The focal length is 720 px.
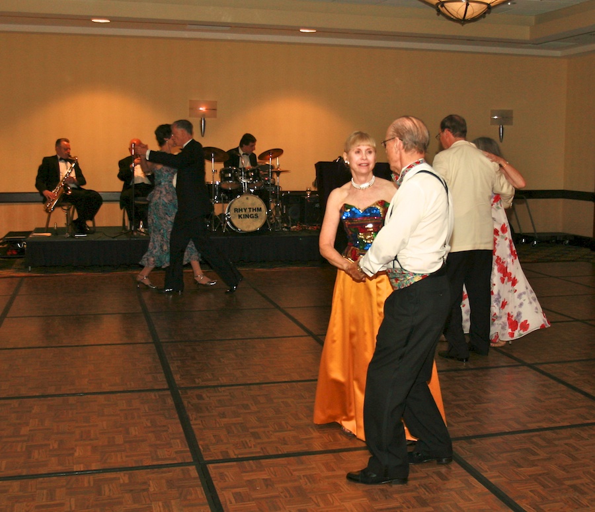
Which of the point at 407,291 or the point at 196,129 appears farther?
the point at 196,129

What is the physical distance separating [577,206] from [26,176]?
858cm

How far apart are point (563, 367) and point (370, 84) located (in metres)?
7.33

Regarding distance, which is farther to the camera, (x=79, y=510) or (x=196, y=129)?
(x=196, y=129)

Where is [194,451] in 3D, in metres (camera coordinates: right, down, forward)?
(-0.47, 0.89, 3.29)

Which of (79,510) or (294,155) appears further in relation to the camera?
(294,155)

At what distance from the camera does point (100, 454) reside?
10.6 feet

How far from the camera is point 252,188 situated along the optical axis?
9.64 meters

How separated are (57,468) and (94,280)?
488 cm

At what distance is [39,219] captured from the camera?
10312mm

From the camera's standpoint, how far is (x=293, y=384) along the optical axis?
14.0ft

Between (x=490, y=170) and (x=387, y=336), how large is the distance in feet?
6.57

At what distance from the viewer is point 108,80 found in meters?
10.2

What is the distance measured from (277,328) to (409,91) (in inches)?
267

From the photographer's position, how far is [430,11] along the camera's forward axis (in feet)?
31.2

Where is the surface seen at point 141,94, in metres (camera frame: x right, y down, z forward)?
(-2.24, -2.32, 10.34)

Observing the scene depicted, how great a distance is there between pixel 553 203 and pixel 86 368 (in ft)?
31.5

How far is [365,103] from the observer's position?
1114 centimetres

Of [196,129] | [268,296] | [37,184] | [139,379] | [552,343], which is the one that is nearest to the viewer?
[139,379]

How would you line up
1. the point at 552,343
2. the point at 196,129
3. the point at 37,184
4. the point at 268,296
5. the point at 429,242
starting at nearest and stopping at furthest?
the point at 429,242
the point at 552,343
the point at 268,296
the point at 37,184
the point at 196,129

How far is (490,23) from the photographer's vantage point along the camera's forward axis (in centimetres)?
994

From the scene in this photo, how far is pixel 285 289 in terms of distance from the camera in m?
7.35

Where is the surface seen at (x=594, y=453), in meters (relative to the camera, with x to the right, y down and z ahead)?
(1.35, 0.90, 3.27)
